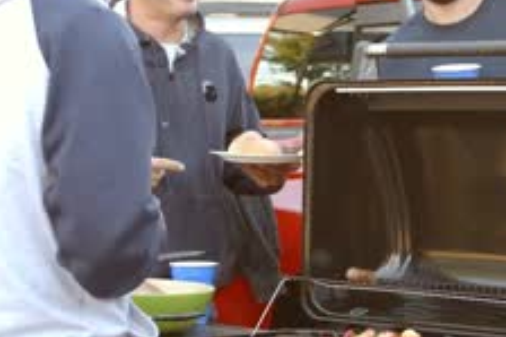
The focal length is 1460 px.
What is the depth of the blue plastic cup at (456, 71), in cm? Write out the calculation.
Opposite edges: (430, 70), (480, 70)
True span ≈ 11.2 cm
Span in the image = 480 − 430 = 50 px
Distance from the camera = focal length × true span ÷ span in the image = 1460 × 11.2 ÷ 50 = 327.0 cm
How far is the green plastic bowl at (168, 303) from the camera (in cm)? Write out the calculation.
Opposite edges: (132, 296), (213, 296)
True span ≈ 18.5 cm
Span in the image = 213 − 132 = 81 px
Distance from the camera = focal length × true span ÷ span in the image = 1460 × 18.5 ÷ 81 = 333.5 cm
